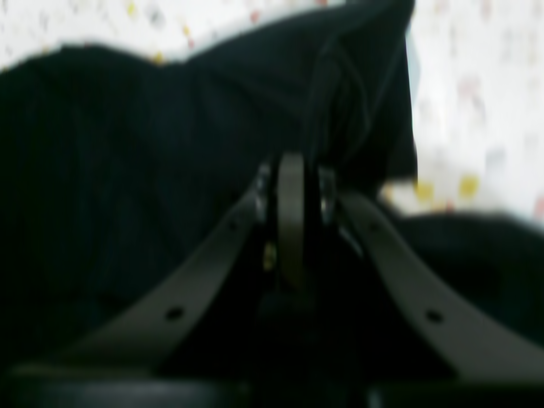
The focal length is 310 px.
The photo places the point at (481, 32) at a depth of 16.7 cm.
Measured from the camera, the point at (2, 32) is 29.2 cm away.
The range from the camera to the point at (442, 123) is 17.4 cm.
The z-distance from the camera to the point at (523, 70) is 16.0 cm.
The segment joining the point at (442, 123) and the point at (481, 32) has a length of 5.6 cm.
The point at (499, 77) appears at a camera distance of 16.4 cm.
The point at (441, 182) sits 17.3 cm from the camera.
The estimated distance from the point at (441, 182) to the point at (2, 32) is 38.0 cm.
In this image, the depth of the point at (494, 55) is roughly 16.5 cm.
